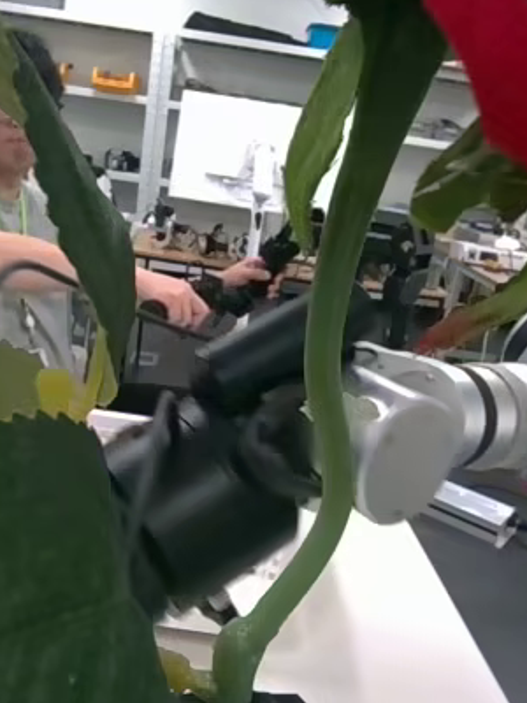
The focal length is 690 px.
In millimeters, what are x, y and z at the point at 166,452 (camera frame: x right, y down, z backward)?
(-42, 44, -296)

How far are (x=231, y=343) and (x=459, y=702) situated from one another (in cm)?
48.5

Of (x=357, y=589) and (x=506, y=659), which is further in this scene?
(x=506, y=659)

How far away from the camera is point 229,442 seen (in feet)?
0.98

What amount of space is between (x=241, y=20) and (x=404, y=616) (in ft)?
17.59

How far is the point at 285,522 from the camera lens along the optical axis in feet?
1.00

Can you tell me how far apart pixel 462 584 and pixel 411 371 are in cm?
202.6

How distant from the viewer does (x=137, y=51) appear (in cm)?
516.1

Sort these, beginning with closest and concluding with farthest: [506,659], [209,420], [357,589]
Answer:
1. [209,420]
2. [357,589]
3. [506,659]

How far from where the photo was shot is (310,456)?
0.30 m

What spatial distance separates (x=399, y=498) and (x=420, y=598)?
0.50m

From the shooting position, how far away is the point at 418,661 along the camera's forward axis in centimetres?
67.0

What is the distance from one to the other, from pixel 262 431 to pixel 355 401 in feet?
0.17

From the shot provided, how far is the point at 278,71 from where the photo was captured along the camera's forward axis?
5169 millimetres

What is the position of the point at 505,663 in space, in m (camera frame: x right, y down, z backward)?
(0.650, 0.842, -1.852)

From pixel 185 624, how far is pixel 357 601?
20.8cm

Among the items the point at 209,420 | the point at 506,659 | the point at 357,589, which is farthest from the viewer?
the point at 506,659

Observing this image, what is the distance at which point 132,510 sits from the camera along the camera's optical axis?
280 millimetres

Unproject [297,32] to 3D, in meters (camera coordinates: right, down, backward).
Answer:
(0.261, -2.462, -5.375)

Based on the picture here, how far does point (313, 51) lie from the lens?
5.14 metres

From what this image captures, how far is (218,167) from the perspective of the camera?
3039mm
